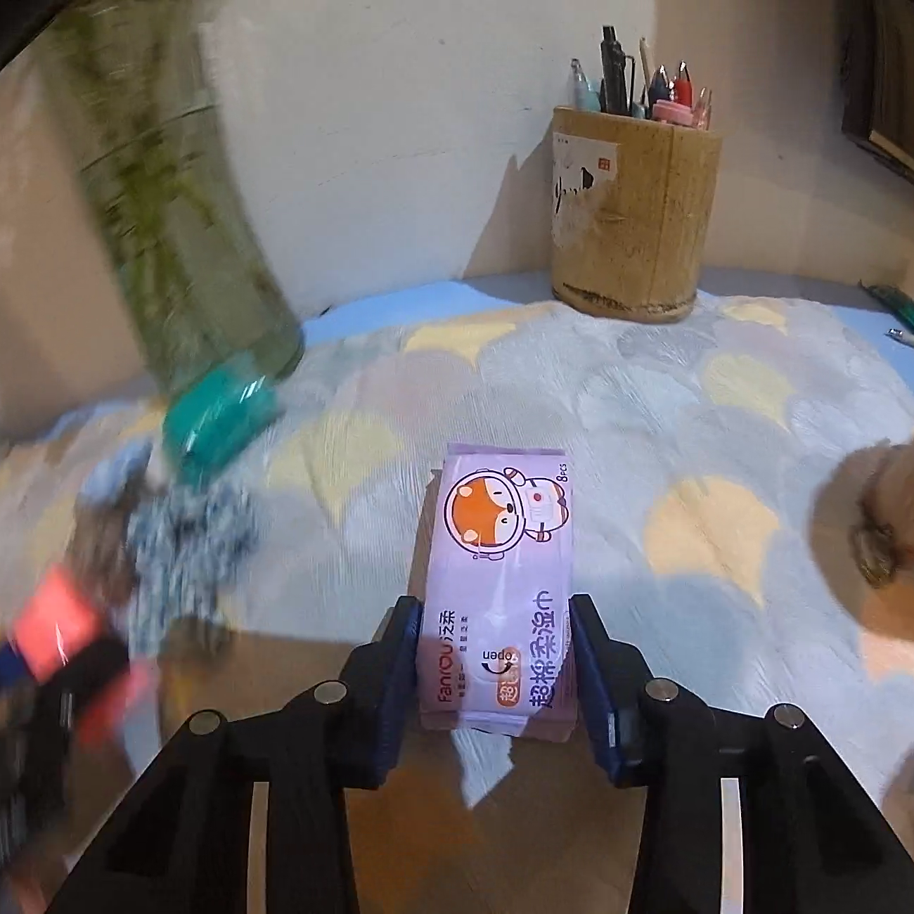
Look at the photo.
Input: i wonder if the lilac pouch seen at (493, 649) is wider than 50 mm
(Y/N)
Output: N
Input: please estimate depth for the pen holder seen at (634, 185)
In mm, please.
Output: Looks like 156 mm.
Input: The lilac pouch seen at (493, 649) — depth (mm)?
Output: Its depth is about 105 mm.
